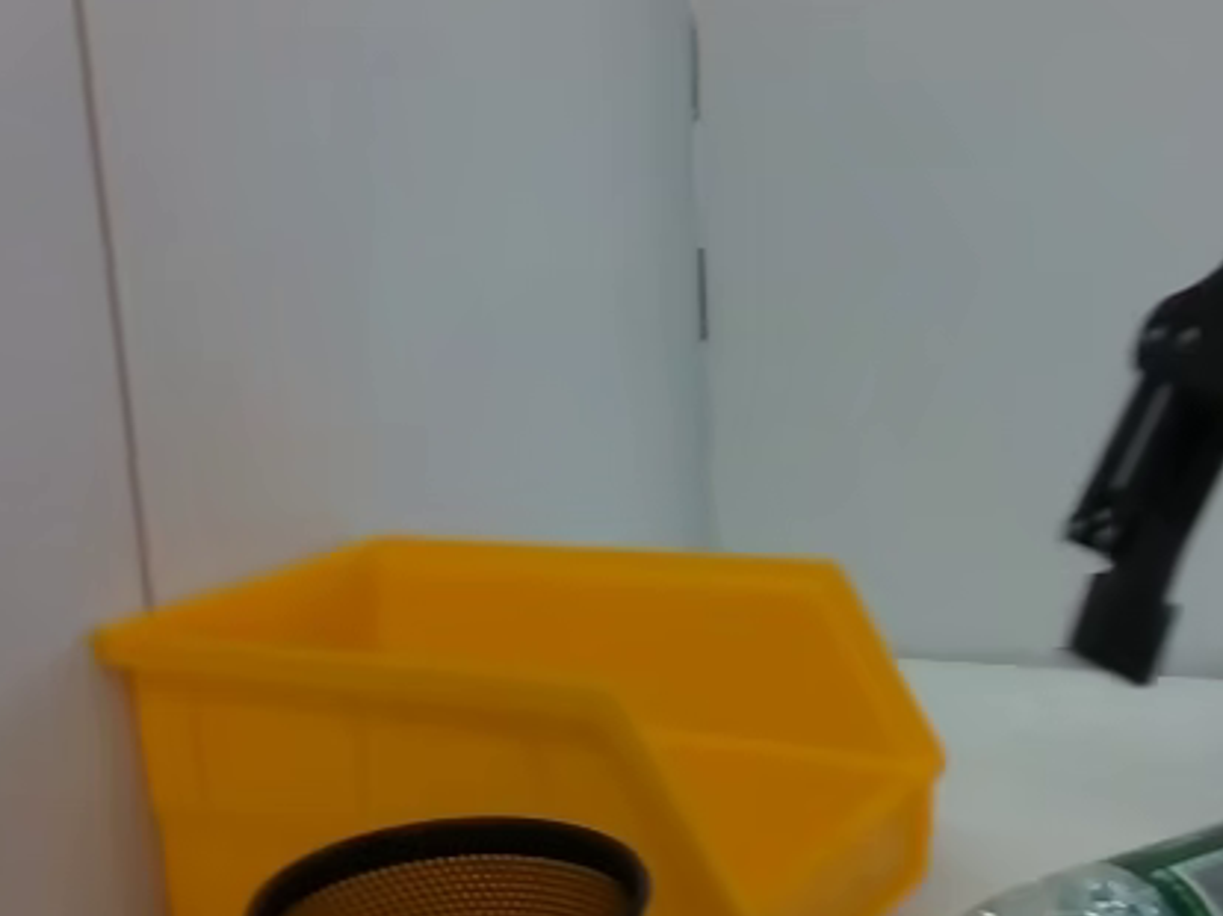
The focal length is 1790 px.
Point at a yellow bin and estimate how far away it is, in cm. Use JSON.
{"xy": [713, 710], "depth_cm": 58.4}
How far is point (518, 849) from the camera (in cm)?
40.4
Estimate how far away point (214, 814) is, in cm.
53.9
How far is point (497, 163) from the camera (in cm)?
71.1
